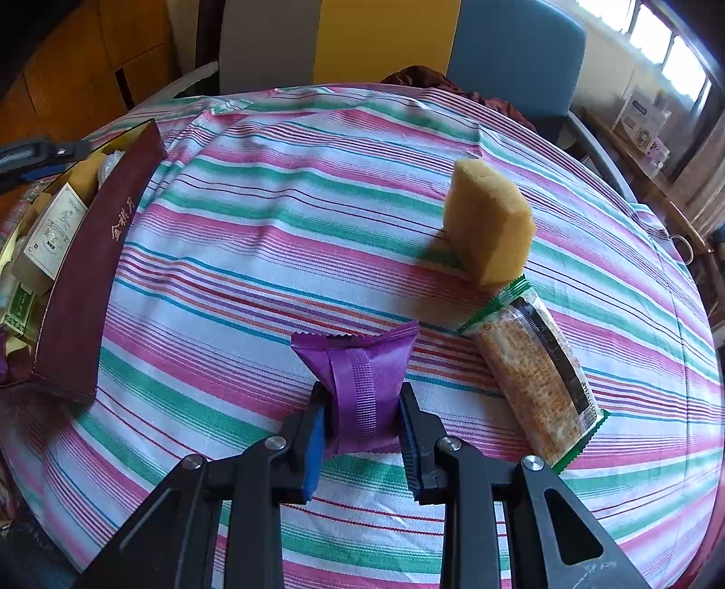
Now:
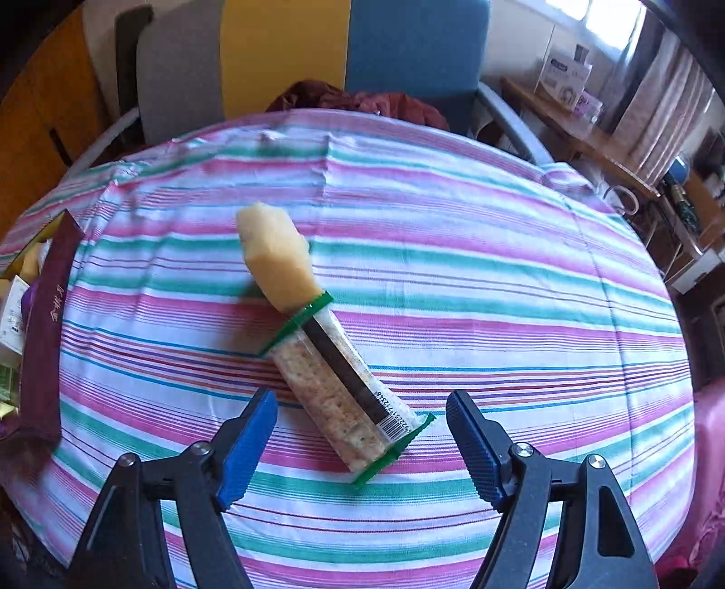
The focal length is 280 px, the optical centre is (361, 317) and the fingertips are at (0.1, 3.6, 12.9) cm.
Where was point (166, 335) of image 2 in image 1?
[311, 285]
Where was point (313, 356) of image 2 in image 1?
[530, 338]
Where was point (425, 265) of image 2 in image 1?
[577, 273]
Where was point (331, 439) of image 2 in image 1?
[529, 430]
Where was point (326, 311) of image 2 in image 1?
[533, 295]
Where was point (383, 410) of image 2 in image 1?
[584, 401]
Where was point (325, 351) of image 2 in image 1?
[541, 335]
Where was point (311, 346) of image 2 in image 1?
[529, 327]
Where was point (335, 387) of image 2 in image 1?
[550, 373]
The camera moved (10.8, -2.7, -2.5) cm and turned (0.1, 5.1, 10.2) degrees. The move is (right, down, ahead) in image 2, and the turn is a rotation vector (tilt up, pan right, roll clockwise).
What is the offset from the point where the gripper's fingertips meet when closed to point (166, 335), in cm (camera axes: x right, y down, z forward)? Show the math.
Same point in image 1: (311, 285)
Lens distortion: too large to triangulate
Depth ≈ 18.2 cm
Right of the camera ≈ -15.4 cm
Down from the camera ≈ 1.5 cm
From the fingertips = (right, down, depth) - fingertips = (-15.4, 1.5, 18.2) - (0.1, 3.6, 12.9) = (-15.5, -2.1, 5.3) cm
Between the fingers? no
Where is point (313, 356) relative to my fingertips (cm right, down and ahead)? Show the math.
Same point in image 1: (530, 338)
Lens distortion: too large to triangulate
Depth ≈ 16.3 cm
Right of the camera = (x - centre x) * depth / focal length = (313 - 361) * 16.3 / 280 = -2.8 cm
Down from the camera = (y - centre y) * depth / focal length = (356 - 317) * 16.3 / 280 = 2.3 cm
From the fingertips = (right, down, depth) - fingertips = (-2.8, 2.3, 16.3) - (0.1, 3.6, 12.9) = (-2.9, -1.3, 3.4) cm
Between the fingers? no
